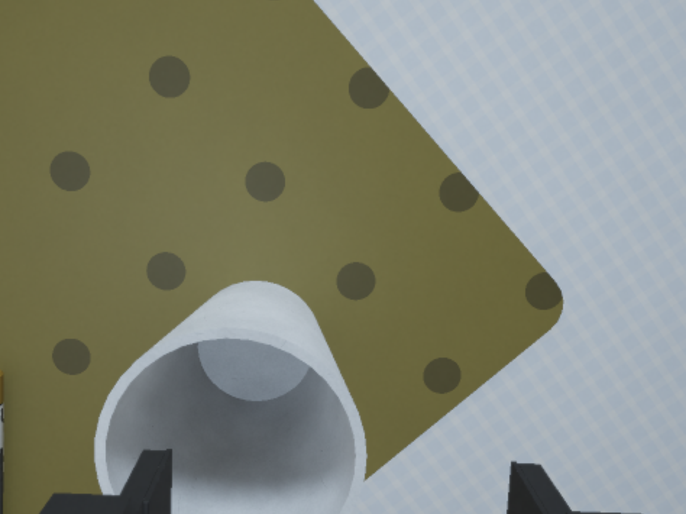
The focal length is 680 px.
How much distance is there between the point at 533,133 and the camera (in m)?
0.264

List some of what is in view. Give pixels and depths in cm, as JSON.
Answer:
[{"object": "cup", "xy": [240, 432], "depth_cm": 25.8}]

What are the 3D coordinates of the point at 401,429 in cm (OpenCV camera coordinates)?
(2.4, 7.2, 28.9)

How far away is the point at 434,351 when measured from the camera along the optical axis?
282 mm

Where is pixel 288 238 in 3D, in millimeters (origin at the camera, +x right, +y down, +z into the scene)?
(-22, -8, 268)

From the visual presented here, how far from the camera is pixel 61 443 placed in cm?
28.3

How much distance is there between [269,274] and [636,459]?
17.4 cm

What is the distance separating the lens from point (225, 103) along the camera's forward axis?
25.5cm

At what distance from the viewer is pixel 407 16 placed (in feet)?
0.827

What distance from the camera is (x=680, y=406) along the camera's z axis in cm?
29.3

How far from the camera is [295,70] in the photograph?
0.254 m

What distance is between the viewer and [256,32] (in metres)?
0.250
